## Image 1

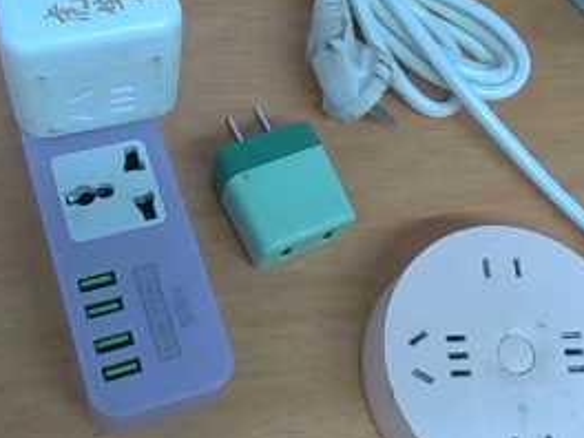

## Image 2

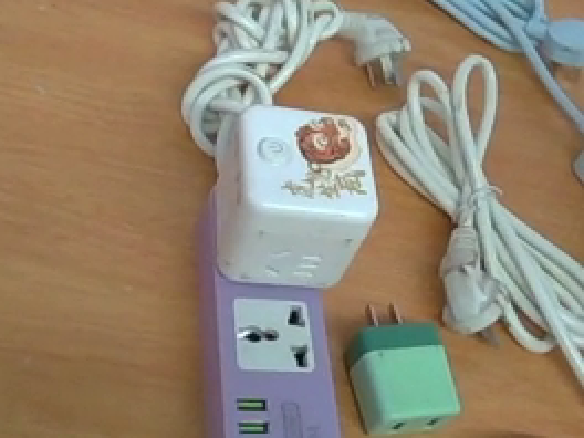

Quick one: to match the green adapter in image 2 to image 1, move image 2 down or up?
Up
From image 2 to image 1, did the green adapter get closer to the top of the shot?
Yes
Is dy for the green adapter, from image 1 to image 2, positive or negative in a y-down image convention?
Positive
